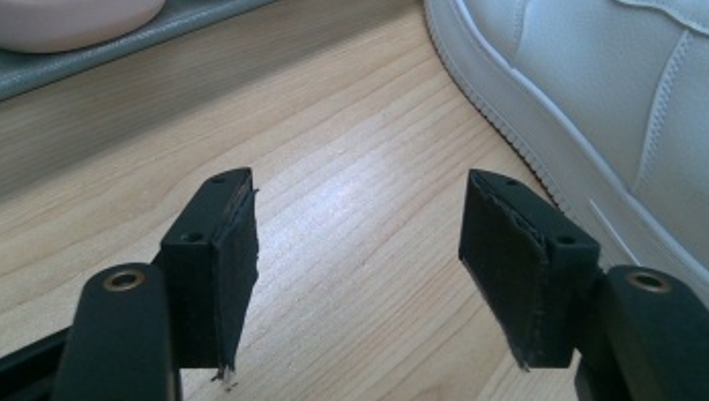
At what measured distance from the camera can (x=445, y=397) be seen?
0.542 feet

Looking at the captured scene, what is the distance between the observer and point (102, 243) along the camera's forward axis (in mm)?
158

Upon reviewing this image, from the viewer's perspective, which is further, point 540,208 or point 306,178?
point 306,178

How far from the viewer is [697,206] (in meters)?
0.178

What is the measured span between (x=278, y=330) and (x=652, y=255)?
16.2 cm

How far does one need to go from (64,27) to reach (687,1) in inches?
9.84

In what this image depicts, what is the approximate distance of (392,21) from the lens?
0.892ft

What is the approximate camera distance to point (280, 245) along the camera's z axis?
0.178 meters

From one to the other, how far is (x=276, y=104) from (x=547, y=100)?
0.137 m

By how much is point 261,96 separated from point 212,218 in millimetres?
142

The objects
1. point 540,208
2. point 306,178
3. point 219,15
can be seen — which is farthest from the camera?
point 219,15

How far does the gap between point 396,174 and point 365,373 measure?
9.3 cm

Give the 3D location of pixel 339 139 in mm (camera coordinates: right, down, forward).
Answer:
(-8, -29, 214)

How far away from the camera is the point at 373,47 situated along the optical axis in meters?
0.254

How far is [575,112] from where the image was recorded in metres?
0.219

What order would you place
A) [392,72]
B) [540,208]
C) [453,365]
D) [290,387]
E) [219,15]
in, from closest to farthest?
[540,208]
[290,387]
[453,365]
[219,15]
[392,72]

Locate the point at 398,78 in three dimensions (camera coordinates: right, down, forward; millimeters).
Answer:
(24, -67, 248)

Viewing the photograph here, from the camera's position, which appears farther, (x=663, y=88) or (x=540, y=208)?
(x=663, y=88)

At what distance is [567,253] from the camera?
7.9 centimetres

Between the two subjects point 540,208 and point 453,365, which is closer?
point 540,208

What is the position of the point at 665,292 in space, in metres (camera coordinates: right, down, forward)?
(0.049, 0.014, 0.071)

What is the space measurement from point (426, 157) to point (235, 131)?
0.308 ft

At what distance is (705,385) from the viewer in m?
0.054
